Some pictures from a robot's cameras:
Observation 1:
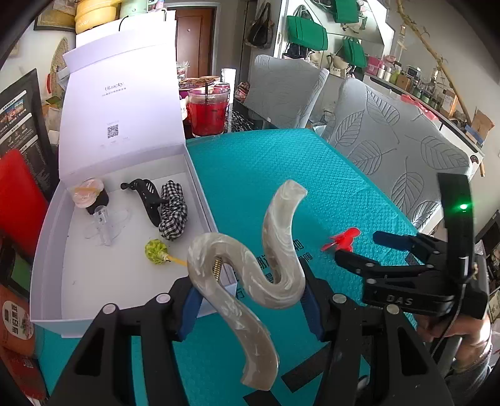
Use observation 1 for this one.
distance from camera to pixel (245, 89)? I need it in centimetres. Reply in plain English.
Maybe 209.7 cm.
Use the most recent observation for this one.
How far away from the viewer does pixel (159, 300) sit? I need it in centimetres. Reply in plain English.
That's 7.2 cm.
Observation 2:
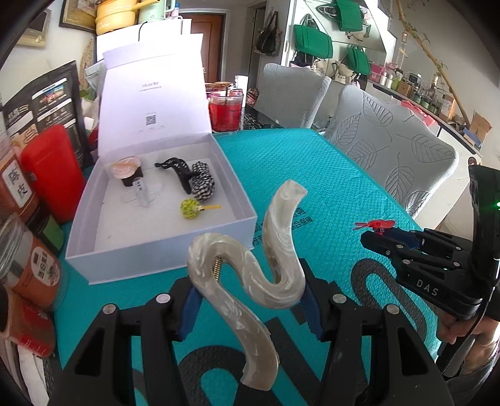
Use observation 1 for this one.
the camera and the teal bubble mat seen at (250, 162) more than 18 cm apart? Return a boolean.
True
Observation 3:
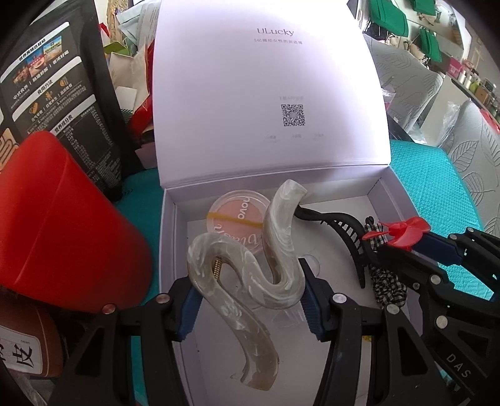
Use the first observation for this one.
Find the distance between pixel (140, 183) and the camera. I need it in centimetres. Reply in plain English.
It's roughly 22.1 cm from the lens.
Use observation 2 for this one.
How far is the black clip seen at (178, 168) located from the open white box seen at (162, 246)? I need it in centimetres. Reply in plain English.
About 15.7 cm, straight-line.
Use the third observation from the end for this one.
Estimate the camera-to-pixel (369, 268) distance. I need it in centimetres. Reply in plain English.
Around 13.4 cm.
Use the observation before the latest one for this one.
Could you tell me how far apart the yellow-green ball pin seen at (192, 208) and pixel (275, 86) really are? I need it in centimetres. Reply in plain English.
Best guess: 88.7 cm.
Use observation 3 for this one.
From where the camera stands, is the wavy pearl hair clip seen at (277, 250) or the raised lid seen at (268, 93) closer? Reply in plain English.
I'd say the wavy pearl hair clip.
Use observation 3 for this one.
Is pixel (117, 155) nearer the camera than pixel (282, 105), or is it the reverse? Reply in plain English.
Going with pixel (282, 105).
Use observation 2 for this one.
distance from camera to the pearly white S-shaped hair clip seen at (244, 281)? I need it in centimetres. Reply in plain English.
It's 9.2 cm away.
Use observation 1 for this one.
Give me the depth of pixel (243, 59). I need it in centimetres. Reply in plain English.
Somewhere near 221.5 cm.
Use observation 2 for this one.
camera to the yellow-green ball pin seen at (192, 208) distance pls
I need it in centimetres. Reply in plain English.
24.0 cm from the camera.
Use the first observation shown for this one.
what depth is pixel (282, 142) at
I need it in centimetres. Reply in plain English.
About 37.4 cm.
